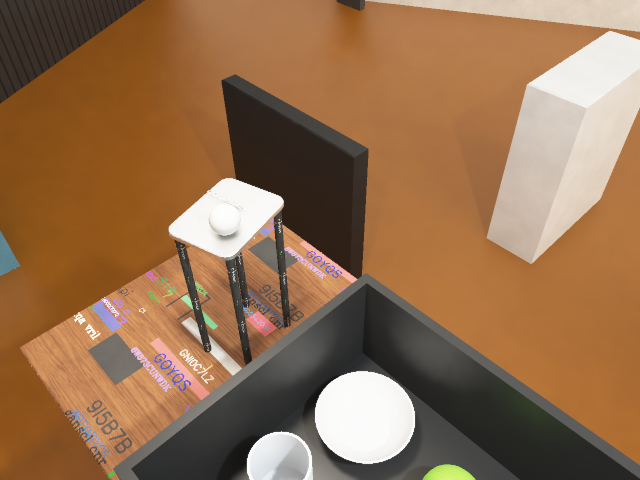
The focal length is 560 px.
Query: How far off is the ball at (224,219) from whoever took this picture (centimetres)?
Result: Looking through the camera, the ball at (224,219) is about 68.7 cm away.
Query: Which is farther away in this picture, the bowl at (365,417) or the spot at pixel (280,323)?
Result: Of the bowl at (365,417) and the spot at pixel (280,323), the one farther from the camera is the spot at pixel (280,323).
Query: What depth does the camera see the spot at pixel (453,382) at (centimetres)?
Result: Judging by eye, the spot at pixel (453,382) is 75.1 cm from the camera.
Query: What's the z-distance of the spot at pixel (261,477) from the camera (centimetres)?
Result: The camera's distance to the spot at pixel (261,477) comes out to 74.9 cm.
Query: Guess how far the spot at pixel (223,454) is from the lens. (in centimetres)
Result: The camera is separated from the spot at pixel (223,454) by 73.6 cm.
Query: Quick one: the spot at pixel (298,143) nearer the lens than the spot at pixel (531,448)?
Result: no
Query: Give the depth of the spot at pixel (331,280) relative to the camera. (in centimetres)
Result: Relative to the camera, the spot at pixel (331,280) sits at a depth of 101.7 cm.
